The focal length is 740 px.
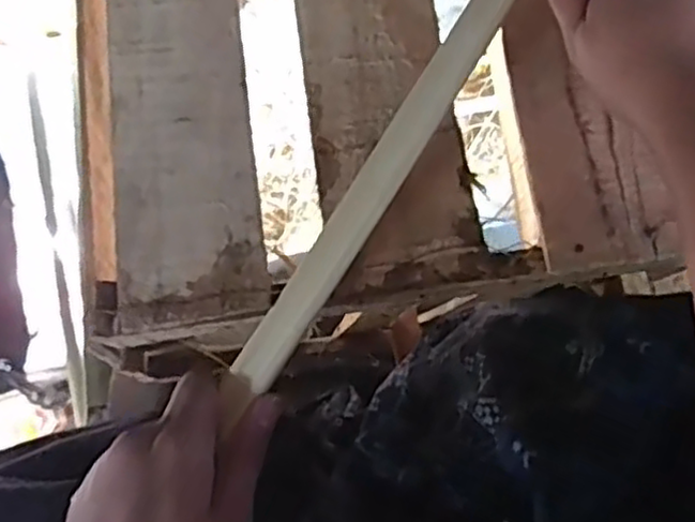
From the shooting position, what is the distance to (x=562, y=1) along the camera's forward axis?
36.7 centimetres

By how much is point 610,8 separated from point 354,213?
0.555 ft

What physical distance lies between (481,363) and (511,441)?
59 millimetres

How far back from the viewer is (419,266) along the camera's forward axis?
1.301 ft

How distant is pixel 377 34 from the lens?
0.43m

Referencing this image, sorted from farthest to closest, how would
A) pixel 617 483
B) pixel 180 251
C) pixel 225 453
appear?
pixel 180 251
pixel 225 453
pixel 617 483

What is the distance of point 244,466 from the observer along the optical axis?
1.215ft

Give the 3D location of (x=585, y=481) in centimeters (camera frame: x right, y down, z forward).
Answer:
(10.7, 9.9, 33.2)

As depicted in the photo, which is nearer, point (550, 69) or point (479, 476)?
point (479, 476)

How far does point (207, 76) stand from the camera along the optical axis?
1.419 ft

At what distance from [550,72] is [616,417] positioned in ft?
0.65

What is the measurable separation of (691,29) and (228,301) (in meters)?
0.27

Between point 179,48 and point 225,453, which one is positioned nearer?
point 225,453

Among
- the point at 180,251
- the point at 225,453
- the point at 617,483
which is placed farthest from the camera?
the point at 180,251

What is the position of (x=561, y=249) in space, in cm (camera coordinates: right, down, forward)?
(11.6, -0.6, 38.8)

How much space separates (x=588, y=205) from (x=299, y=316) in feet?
0.55

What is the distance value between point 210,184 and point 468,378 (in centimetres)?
17.7

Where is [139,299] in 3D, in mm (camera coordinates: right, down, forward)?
(-106, 19, 404)

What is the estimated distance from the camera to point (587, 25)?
1.163 ft

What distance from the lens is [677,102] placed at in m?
0.33

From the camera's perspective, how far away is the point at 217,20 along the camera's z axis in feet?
1.43

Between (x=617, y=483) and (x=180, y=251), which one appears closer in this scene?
(x=617, y=483)

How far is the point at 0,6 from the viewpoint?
126.8 centimetres
